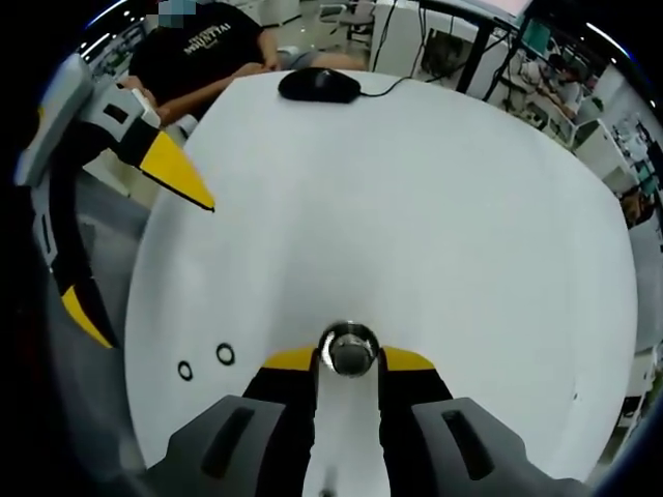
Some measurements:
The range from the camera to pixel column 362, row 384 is 14 cm.
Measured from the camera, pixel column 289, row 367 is 8 cm away.
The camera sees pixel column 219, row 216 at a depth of 18 cm.
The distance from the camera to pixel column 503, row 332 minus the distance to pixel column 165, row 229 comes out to -3 cm.
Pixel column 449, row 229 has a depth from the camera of 18 cm.
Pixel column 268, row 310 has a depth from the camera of 16 cm.
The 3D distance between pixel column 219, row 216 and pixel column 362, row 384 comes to 19 cm.
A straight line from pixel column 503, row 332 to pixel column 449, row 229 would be 11 cm long.
